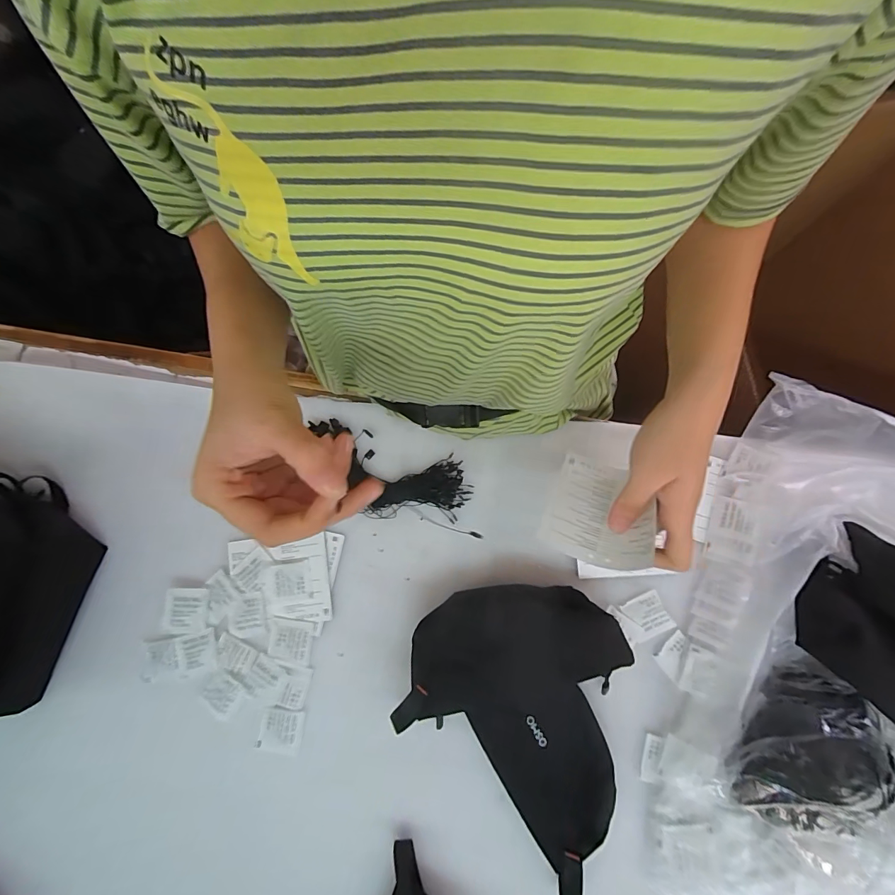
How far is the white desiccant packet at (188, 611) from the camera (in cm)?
39.4
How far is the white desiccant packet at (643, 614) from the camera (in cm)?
39.2
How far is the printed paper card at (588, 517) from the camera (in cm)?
31.7
